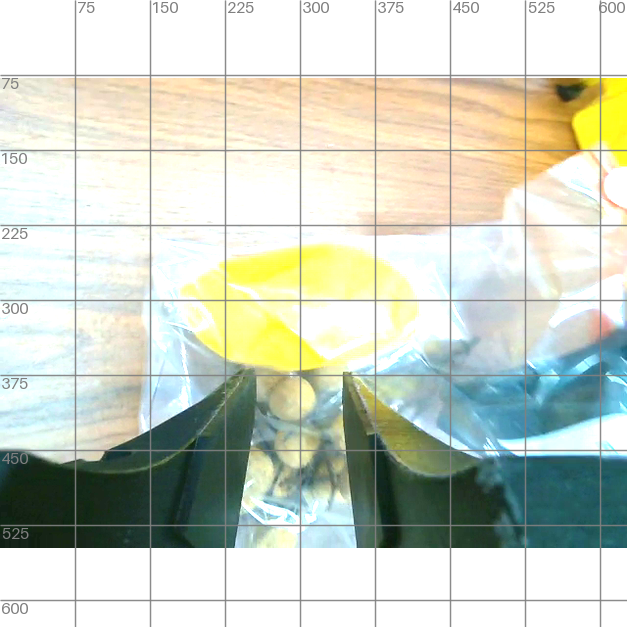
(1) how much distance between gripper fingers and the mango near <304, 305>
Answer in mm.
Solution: 33
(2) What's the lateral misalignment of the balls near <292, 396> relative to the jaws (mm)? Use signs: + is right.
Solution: -6
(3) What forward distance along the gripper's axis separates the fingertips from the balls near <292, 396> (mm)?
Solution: 24
